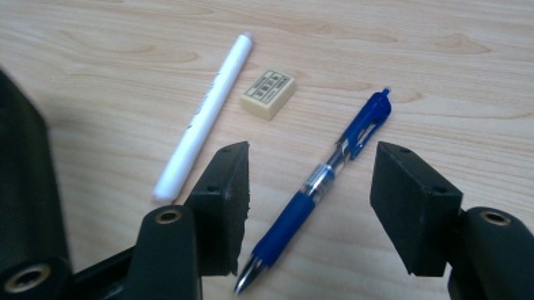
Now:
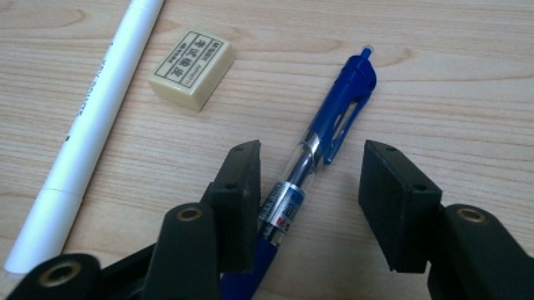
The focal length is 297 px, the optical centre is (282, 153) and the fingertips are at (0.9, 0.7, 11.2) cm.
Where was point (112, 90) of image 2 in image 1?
[216, 101]
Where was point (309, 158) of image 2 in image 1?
[340, 153]
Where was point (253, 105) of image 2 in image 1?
[305, 120]
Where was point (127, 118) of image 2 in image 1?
[221, 121]
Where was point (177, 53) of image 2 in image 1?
[259, 82]
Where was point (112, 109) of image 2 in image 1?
[214, 114]
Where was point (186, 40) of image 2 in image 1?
[266, 75]
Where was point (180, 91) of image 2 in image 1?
[260, 105]
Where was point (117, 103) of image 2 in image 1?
[217, 111]
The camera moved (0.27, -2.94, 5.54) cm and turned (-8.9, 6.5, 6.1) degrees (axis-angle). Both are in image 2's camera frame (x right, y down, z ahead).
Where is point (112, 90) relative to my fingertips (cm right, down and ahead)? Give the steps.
Match in image 1: (216, 101)
Lens distortion: small
Corrected for the turn = (216, 101) rotated by (8.9, -6.5, -6.1) degrees = (168, 59)
Shift in x = 168 − 112 = 56 px
Pixels from centre = 168 − 282 = -114 px
Depth = (focal length × move right − pixels from centre × move ahead) / shift = (297 × 0.27 − (-114) × 5.54) / 56 = (80.19 − (-631.56)) / 56 = 711.75 / 56 = 12.7 cm
Right of the camera = (x − centre x) × depth / focal length = (112 − 282) × 12.7 / 297 = -7.3 cm
Down from the camera = (y − centre y) × depth / focal length = (90 − 153) × 12.7 / 297 = -2.7 cm
Offset = (right, down, depth) − fingertips = (-7.3, -2.7, 12.7) − (0.9, 0.7, 11.2) = (-8.2, -3.4, 1.5) cm
Would the fingertips close on that exact spot? no
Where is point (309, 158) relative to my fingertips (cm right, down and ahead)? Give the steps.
Match in image 1: (340, 153)
Lens distortion: small
Corrected for the turn = (340, 153) rotated by (8.9, -6.5, -6.1) degrees = (303, 102)
Shift in y = 102 − 158 = -56 px
Pixels from centre = 102 − 153 = -51 px
Depth = (focal length × move down − pixels from centre × move ahead) / shift = (297 × (-2.94) − (-51) × 5.54) / (-56) = (-873.18 − (-282.54)) / (-56) = -590.64 / (-56) = 10.5 cm
Right of the camera = (x − centre x) × depth / focal length = (309 − 282) × 10.5 / 297 = 1.0 cm
Down from the camera = (y − centre y) × depth / focal length = (158 − 153) × 10.5 / 297 = 0.2 cm
Offset = (right, down, depth) − fingertips = (1.0, 0.2, 10.5) − (0.9, 0.7, 11.2) = (0.1, -0.5, -0.7) cm
Would the fingertips close on that exact spot? yes
